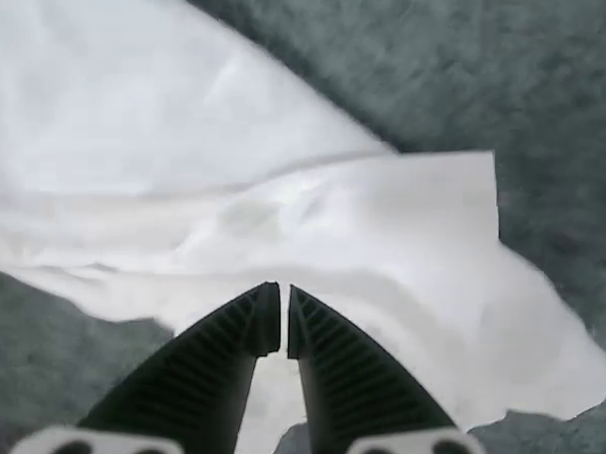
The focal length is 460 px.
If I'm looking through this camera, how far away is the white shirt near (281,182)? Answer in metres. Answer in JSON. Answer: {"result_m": 0.171}
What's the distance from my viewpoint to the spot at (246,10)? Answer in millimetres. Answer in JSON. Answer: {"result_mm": 150}
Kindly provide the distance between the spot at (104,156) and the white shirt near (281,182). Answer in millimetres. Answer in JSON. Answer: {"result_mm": 68}
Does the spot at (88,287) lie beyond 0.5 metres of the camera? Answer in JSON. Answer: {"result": false}
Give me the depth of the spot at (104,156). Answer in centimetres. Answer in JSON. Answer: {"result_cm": 17.5}
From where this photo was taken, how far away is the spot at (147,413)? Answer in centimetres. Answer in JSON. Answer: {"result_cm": 8.3}
